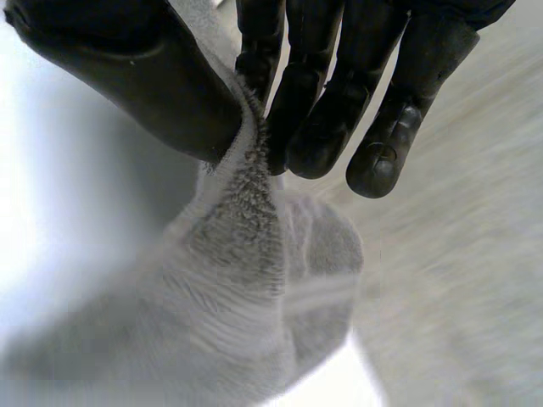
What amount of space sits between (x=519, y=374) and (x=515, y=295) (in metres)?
0.109

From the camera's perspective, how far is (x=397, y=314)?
563mm

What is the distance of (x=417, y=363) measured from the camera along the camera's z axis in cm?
53.9

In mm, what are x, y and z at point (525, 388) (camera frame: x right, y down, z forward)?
(359, 263, 463)

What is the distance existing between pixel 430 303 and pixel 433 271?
5.2 centimetres

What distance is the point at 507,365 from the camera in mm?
476

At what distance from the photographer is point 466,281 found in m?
0.514

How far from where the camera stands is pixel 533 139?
48.7 centimetres

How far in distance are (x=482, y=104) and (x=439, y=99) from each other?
0.210ft

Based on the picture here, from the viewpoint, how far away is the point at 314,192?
2.199 ft

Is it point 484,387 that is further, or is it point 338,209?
point 338,209

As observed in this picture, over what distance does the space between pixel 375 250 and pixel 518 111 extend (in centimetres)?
30.7

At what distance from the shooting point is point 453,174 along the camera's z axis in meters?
0.539

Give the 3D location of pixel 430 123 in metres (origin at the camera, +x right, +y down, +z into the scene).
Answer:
(0.276, -0.132, 0.567)

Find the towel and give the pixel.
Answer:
(247, 230)

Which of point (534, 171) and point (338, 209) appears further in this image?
point (338, 209)

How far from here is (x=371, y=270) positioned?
595 mm

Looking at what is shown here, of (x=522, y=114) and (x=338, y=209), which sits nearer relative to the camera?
(x=522, y=114)
